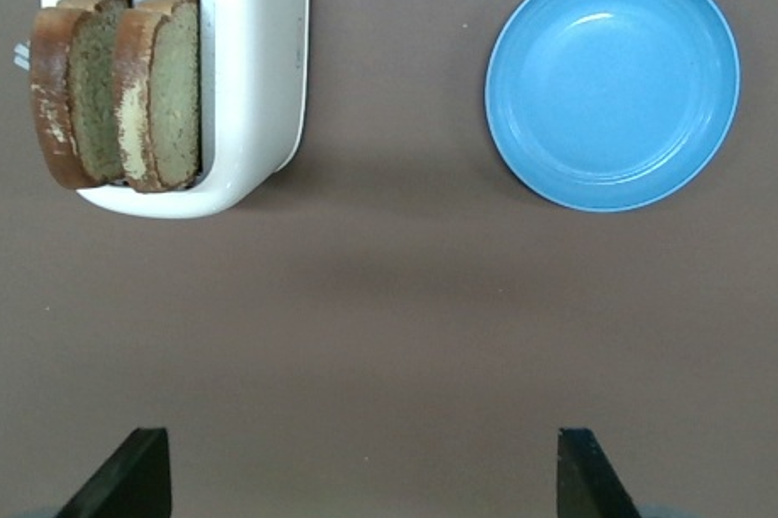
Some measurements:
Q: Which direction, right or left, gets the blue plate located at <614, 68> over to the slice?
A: left
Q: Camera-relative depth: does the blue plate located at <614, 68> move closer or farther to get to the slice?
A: closer
